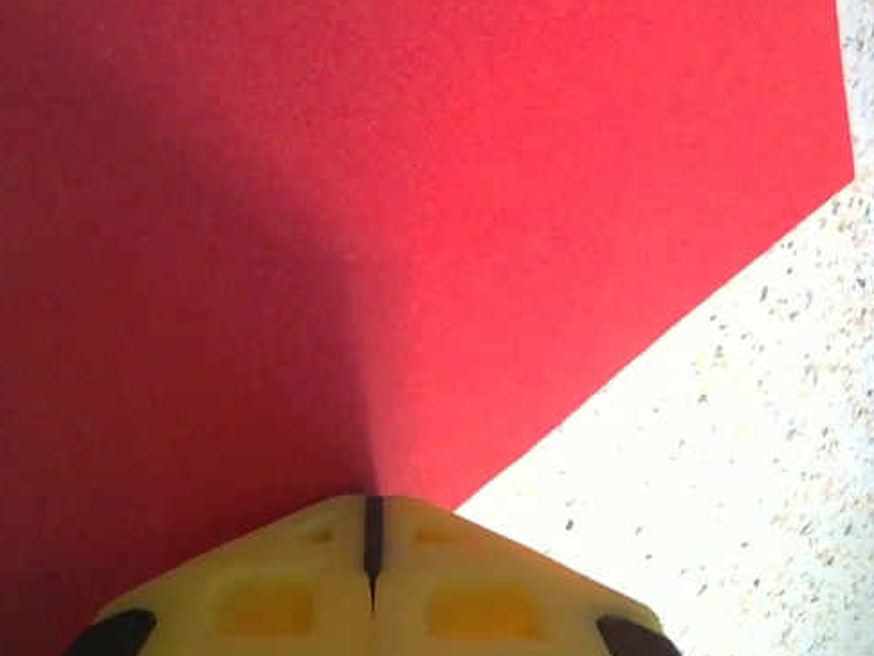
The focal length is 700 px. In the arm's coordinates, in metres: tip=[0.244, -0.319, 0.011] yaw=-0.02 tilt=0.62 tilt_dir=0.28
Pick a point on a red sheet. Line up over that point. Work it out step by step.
Red sheet: at (238, 188)
Going straight down, the gripper lands at: (363, 526)
Offset right in the picture ≈ -0.015 m
Offset up in the picture ≈ 0.048 m
Picture right, in the arm's axes = (cos(yaw), sin(yaw)) = (cos(-0.02), sin(-0.02)) = (1.000, -0.020)
Picture up, in the arm's axes = (-sin(yaw), cos(yaw)) = (0.020, 1.000)
Move = offset right × picture right + offset up × picture up = -0.015 × (1.000, -0.020) + 0.048 × (0.020, 1.000) = (-0.014, 0.048) m
Goal = tip + move = (0.244, -0.319) + (-0.014, 0.048) = (0.230, -0.271) m
Length of the move = √((-0.014)² + 0.048²) = 0.050 m
Already lined up (within 0.02 m)? 0.050 ≥ 0.02, so no
